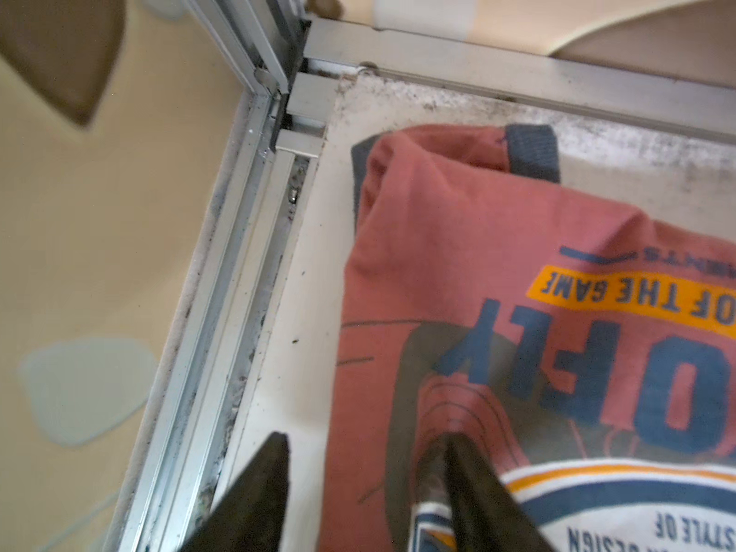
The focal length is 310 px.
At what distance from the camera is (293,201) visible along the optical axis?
162mm

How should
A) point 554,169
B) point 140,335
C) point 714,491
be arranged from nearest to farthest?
point 714,491
point 554,169
point 140,335

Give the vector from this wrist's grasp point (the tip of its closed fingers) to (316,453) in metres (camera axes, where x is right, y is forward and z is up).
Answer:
(-0.021, 0.035, -0.019)

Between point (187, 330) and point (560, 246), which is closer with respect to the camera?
point (560, 246)

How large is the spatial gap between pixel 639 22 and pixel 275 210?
0.179 metres

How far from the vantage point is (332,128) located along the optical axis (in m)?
0.150

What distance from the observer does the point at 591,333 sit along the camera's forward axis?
0.323ft

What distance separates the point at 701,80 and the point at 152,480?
0.314m

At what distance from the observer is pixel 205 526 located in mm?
62

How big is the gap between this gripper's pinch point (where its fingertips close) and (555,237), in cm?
8.9

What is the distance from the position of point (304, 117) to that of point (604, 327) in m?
0.152

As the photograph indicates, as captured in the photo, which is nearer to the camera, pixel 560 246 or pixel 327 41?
pixel 560 246

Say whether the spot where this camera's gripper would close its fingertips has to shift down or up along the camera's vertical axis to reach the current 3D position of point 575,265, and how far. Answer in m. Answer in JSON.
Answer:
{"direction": "up", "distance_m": 0.054}

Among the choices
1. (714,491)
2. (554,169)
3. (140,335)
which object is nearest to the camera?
(714,491)

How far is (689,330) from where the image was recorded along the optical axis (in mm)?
92

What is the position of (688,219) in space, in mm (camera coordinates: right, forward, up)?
(124, 119, 21)

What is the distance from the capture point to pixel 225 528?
0.198 feet

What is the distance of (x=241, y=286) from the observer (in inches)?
6.47

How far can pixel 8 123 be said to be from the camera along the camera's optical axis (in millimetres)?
82

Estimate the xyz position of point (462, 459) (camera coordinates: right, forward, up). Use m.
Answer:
(0.024, 0.079, -0.044)

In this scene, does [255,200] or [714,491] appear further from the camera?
[255,200]

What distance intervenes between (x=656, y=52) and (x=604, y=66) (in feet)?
0.062

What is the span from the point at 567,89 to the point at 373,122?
0.083 metres

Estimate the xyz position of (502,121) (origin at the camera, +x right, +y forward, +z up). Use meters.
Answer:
(0.058, 0.133, 0.063)

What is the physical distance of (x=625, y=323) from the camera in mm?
96

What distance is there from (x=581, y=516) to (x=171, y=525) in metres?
0.184

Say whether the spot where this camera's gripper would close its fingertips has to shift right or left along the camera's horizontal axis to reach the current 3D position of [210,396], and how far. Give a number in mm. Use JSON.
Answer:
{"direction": "left", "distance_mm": 82}
